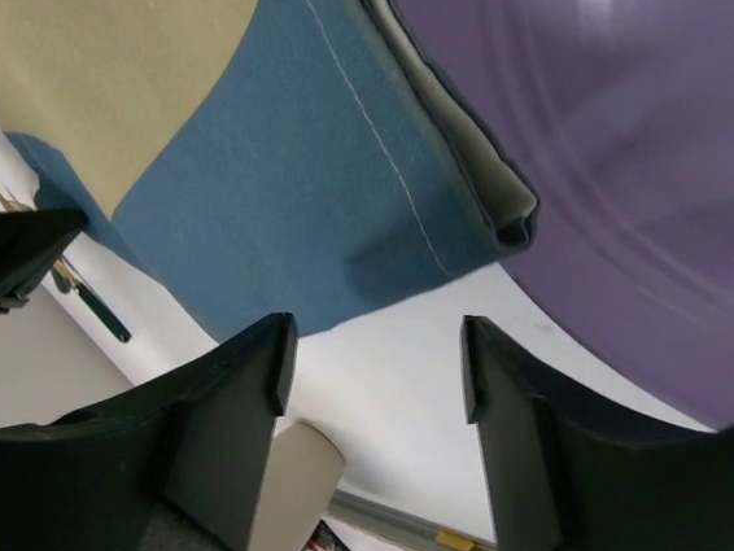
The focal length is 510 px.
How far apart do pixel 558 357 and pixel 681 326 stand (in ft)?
0.15

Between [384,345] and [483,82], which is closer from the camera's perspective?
[483,82]

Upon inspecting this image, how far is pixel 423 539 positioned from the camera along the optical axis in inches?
15.61

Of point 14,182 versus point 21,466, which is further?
point 14,182

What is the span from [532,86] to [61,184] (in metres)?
0.38

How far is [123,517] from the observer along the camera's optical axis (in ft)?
0.21

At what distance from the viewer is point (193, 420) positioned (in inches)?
3.34

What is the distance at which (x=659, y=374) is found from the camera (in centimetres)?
15.2

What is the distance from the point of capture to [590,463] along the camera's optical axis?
54mm

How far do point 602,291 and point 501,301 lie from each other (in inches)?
1.48

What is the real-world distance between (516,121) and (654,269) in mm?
54

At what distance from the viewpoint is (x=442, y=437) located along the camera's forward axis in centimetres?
26.9

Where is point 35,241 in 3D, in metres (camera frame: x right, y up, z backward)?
(-0.246, 0.025, -0.388)

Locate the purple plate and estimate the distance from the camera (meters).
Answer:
(619, 174), 0.121 meters

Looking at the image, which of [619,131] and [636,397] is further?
[636,397]

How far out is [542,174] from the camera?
133 mm

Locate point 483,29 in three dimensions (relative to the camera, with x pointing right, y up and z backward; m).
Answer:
(0.028, 0.059, -0.119)

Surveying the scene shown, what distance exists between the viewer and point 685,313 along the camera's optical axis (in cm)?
13.4
